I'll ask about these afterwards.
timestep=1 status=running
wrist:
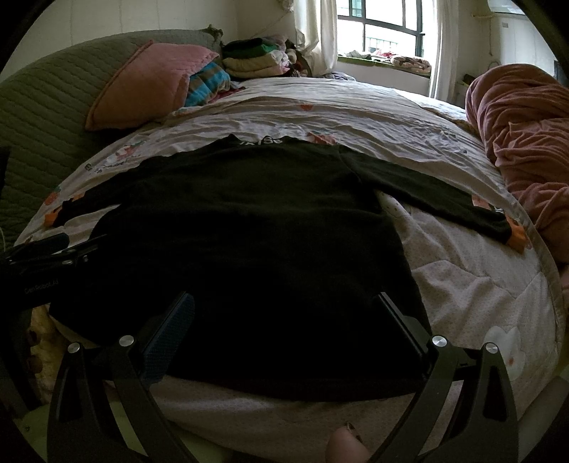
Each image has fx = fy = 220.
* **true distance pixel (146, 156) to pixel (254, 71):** 61.1 inches.
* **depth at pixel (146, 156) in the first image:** 18.6 inches.
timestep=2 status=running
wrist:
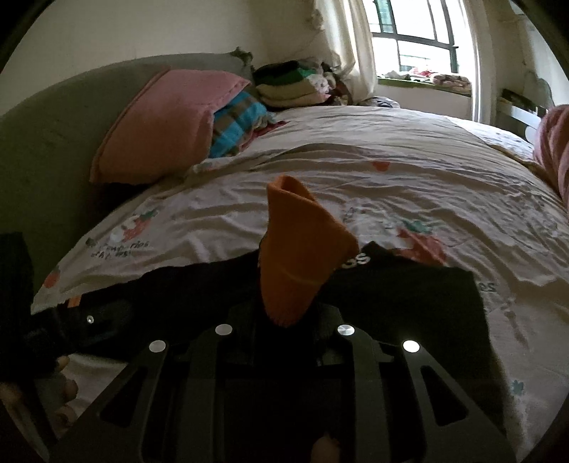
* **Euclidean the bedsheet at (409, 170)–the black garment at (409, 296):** 13.2 inches.
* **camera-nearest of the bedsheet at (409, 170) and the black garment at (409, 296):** The black garment.
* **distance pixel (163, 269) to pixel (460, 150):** 35.6 inches.
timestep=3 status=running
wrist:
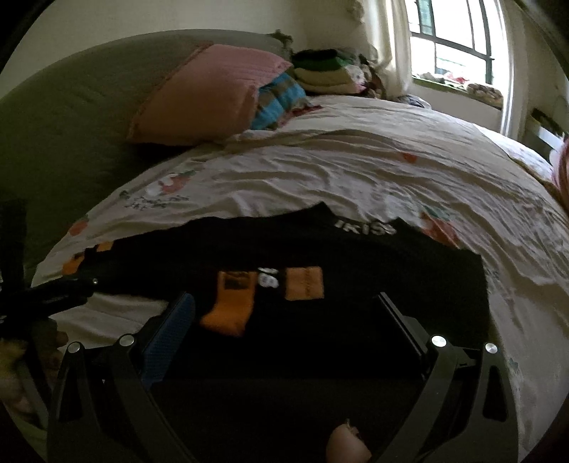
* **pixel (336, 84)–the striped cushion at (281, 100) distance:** 40.1 inches.
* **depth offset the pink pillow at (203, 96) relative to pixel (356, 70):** -30.1 inches.
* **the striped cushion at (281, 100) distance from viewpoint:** 27.2 inches.
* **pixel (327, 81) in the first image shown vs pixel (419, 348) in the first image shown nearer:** Pixel (419, 348) in the first image shown.
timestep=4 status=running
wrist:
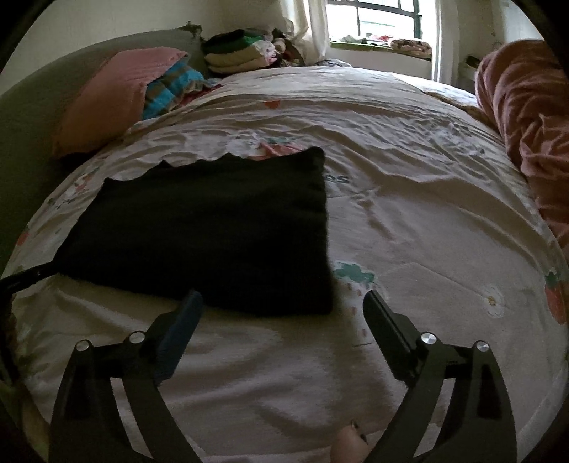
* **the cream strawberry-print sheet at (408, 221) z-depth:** 8.2 inches.
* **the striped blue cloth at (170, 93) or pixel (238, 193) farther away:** The striped blue cloth at (170, 93).
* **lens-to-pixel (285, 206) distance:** 8.8 inches.
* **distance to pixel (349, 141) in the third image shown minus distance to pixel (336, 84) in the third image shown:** -31.7 inches.
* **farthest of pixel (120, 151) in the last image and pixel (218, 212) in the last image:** Pixel (120, 151) in the last image.
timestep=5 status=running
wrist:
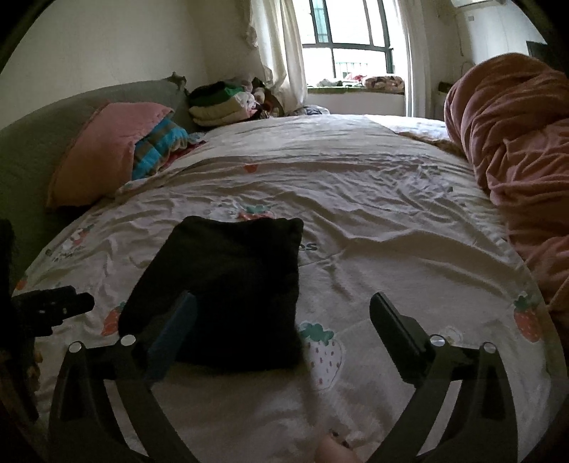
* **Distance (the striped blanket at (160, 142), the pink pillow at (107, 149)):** 9.9 inches.
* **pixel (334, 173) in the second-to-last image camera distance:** 11.2 inches.
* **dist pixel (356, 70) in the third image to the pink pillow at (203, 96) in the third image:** 56.5 inches.
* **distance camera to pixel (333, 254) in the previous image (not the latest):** 7.5 inches.
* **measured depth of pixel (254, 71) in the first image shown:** 57.9 inches.
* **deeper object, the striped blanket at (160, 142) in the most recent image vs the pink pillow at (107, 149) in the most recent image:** The striped blanket.
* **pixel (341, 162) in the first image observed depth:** 14.0 inches.
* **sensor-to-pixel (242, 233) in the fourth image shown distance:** 8.2 inches.
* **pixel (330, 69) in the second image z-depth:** 72.2 inches.
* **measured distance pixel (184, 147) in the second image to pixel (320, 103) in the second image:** 51.7 inches.
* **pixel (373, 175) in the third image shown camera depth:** 17.0 inches.
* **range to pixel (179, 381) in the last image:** 6.6 inches.
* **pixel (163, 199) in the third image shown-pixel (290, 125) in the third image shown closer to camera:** Pixel (163, 199) in the third image shown.
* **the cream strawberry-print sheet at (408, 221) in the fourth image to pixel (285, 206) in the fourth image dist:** 5.3 inches.
